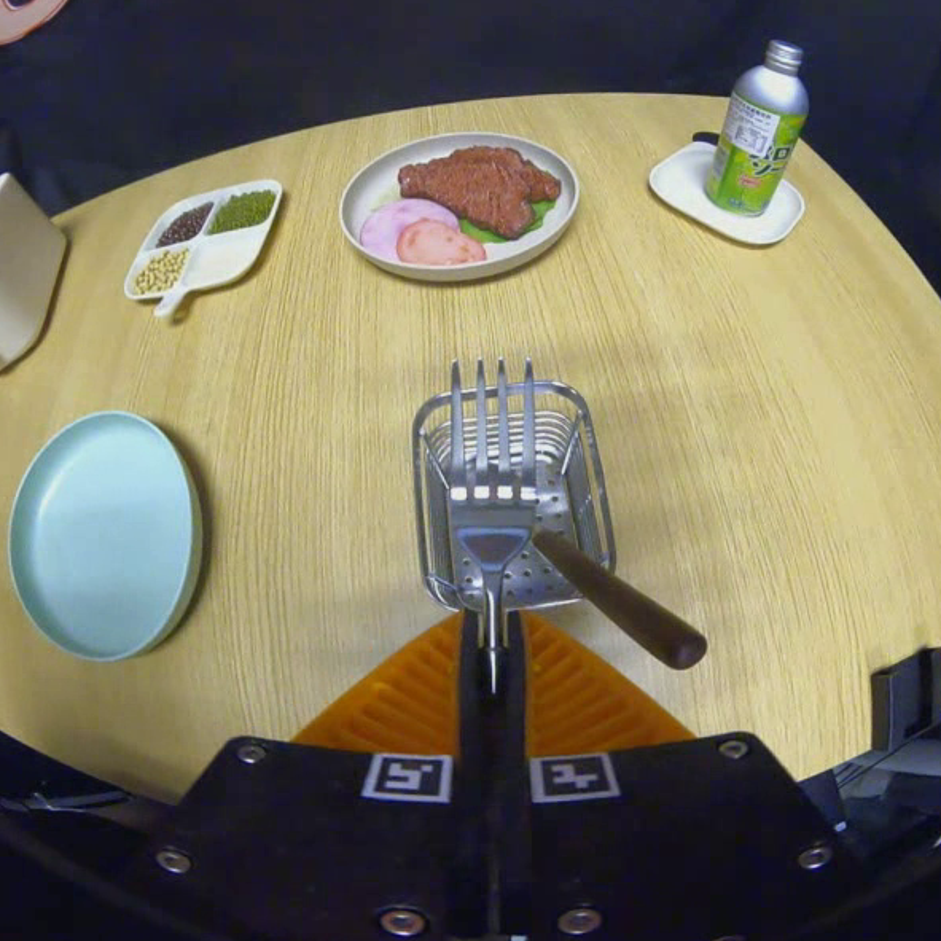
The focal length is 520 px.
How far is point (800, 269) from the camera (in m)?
0.353
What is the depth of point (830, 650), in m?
0.228
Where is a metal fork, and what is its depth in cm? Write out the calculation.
Position in the image: (491, 494)
Edge pixels: (449, 526), (532, 526)
Size in pixels = 532 - 449 = 83 px
Actual size ~ 2.4 cm
Distance = focal length * actual size / size in pixels = 520 * 2.4 / 83 = 15.0 cm
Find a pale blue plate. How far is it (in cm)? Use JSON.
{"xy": [102, 531], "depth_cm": 30.0}
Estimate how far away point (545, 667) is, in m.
0.107
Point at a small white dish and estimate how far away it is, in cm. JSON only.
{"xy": [371, 191], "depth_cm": 43.2}
